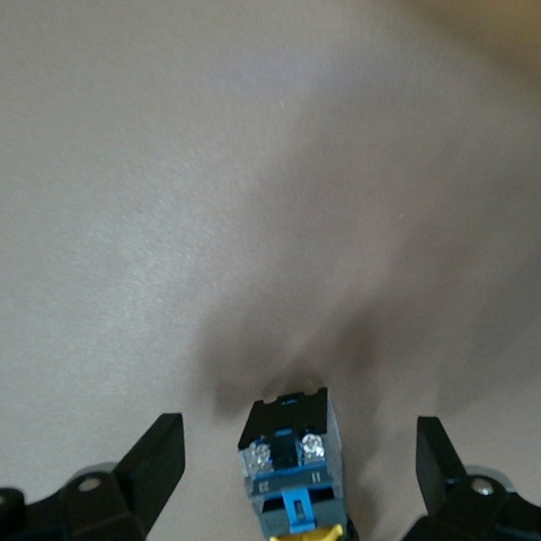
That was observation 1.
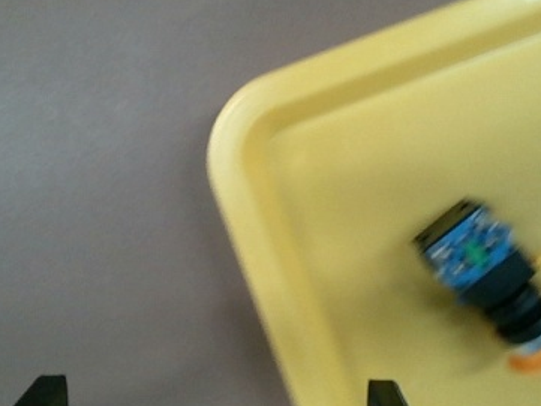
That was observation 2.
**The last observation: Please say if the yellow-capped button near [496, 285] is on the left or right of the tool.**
Right.

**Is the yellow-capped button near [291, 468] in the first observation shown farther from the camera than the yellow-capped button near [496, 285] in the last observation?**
No.

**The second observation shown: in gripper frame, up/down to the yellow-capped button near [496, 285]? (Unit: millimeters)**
Up by 10 mm.

